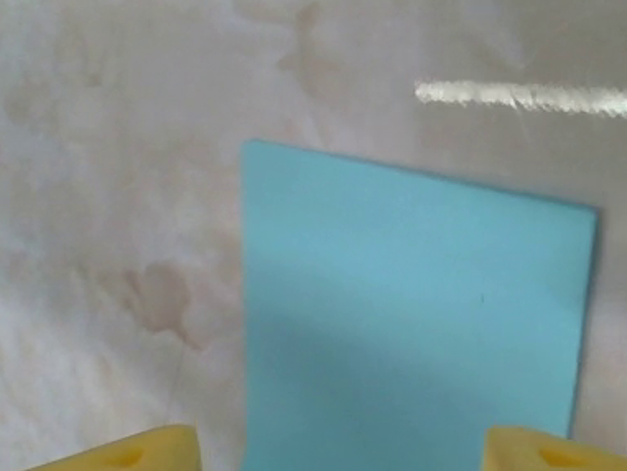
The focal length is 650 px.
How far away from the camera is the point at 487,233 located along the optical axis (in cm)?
12.7

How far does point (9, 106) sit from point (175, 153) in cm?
11.8

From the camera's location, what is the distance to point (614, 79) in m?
0.105

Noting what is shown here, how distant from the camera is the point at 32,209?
0.897 feet

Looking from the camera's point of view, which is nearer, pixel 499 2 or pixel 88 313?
pixel 499 2

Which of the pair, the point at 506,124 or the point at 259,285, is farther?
the point at 259,285

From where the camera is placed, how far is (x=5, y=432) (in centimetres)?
35.1

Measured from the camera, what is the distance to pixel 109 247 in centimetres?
23.4

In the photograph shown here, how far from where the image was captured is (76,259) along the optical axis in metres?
0.253

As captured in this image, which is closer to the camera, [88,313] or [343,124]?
[343,124]

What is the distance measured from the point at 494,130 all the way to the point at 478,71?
1.2cm

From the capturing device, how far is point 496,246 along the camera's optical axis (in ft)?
0.414

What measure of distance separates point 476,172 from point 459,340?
3.6 centimetres

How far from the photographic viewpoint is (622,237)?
109 mm

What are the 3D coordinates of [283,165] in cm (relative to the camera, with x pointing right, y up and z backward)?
(-0.7, 1.8, -16.4)

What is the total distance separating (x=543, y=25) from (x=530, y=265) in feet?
0.145

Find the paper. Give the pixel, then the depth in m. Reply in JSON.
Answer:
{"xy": [412, 335], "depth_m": 0.145}

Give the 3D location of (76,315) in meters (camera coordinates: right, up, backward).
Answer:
(-0.094, -0.032, -0.262)
